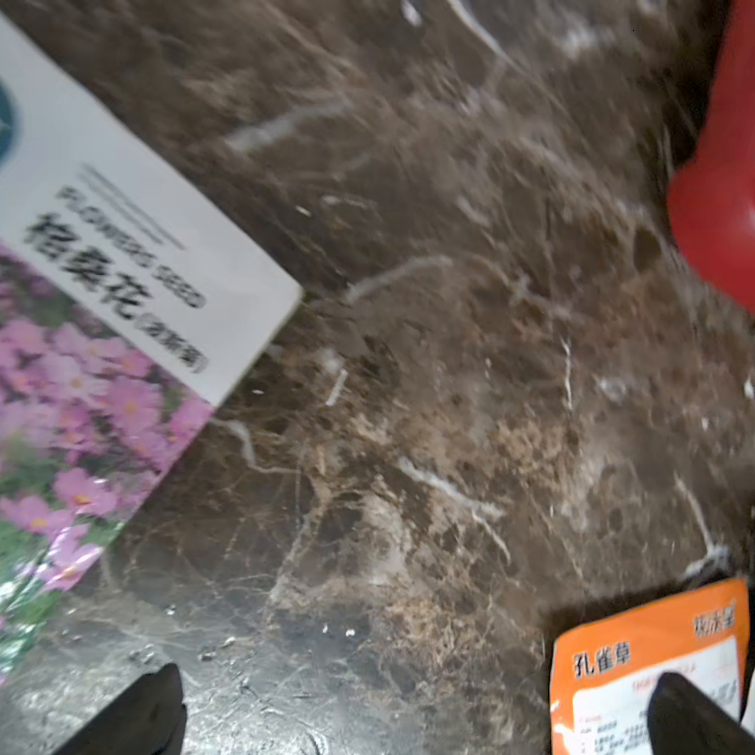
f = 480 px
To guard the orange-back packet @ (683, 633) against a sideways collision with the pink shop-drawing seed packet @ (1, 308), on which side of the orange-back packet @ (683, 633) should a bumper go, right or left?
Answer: left
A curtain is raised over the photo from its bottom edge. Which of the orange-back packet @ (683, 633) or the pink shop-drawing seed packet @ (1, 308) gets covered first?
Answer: the orange-back packet
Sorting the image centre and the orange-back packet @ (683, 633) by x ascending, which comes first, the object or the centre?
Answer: the centre
